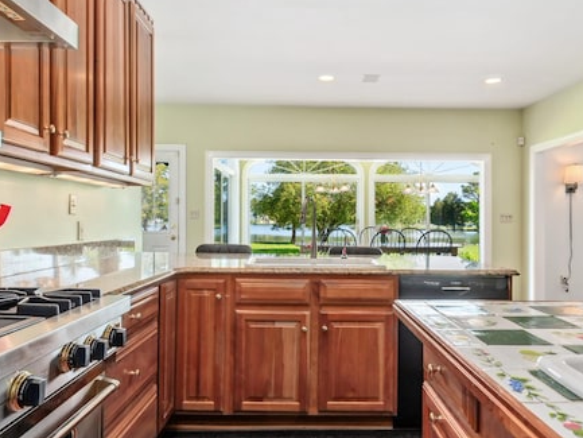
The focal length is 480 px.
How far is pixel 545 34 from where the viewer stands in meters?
3.26

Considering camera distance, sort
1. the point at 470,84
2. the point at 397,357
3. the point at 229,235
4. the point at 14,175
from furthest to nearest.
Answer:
the point at 229,235
the point at 470,84
the point at 397,357
the point at 14,175

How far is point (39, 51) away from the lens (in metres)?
1.70

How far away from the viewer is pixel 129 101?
2525 millimetres

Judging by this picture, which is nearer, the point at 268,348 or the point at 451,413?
the point at 451,413

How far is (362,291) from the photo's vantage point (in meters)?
2.62

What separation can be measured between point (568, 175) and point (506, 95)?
134 centimetres

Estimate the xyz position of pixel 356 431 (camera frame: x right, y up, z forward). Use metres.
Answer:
(0.36, -1.18, 2.66)

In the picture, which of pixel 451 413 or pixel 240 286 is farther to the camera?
pixel 240 286

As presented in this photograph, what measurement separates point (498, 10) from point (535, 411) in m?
2.86

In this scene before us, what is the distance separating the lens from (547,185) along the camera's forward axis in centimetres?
552

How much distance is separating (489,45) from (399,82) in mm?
1162

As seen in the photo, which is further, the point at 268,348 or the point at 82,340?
the point at 268,348

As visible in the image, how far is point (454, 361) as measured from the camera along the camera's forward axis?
1013 mm

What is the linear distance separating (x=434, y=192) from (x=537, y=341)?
261 inches

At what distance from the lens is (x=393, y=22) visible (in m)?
3.12

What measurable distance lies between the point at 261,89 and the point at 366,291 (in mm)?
3015

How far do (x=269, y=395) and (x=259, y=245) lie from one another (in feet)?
18.3

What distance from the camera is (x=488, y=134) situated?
18.7ft

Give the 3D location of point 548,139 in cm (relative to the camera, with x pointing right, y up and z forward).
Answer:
(280, 87, 502)

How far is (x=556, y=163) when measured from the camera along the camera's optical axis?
5521mm

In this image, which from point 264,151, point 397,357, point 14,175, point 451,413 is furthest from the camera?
point 264,151

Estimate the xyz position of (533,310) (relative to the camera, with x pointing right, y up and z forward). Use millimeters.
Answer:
(772, -291, 1483)
